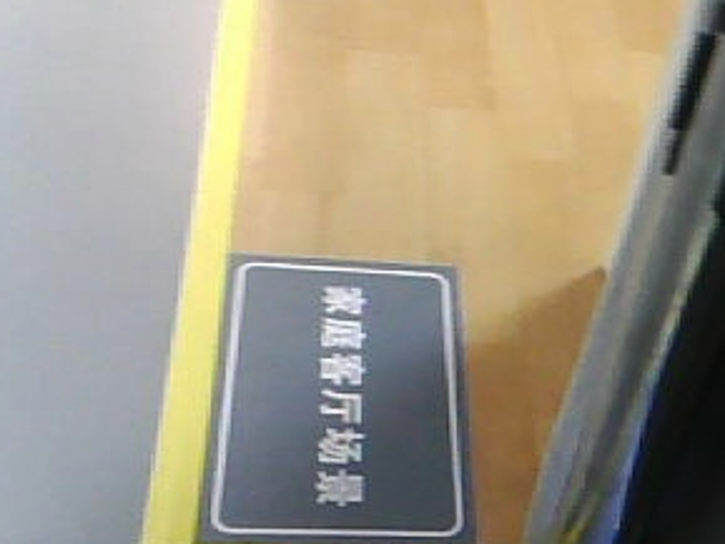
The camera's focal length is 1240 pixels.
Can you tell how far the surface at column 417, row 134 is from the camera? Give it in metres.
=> roughly 1.918 metres
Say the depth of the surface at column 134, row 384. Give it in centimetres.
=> roughly 152.3 centimetres
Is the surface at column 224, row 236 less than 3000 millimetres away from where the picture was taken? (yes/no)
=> yes
